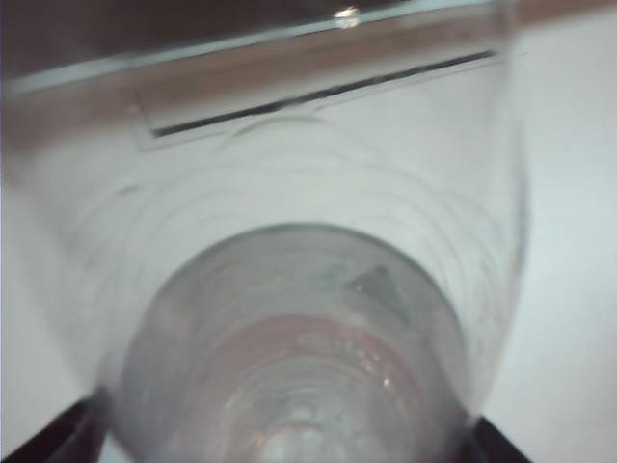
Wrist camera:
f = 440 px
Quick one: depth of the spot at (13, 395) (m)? I'd estimate 0.208 m.
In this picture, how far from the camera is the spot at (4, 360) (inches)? About 8.7 in.
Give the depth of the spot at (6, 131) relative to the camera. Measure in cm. Estimated at 36.6 cm.
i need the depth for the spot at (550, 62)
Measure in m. The spot at (550, 62) sits about 0.436 m away.
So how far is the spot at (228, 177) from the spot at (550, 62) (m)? Somewhere around 0.343 m.
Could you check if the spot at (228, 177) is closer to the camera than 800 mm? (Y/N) Y.
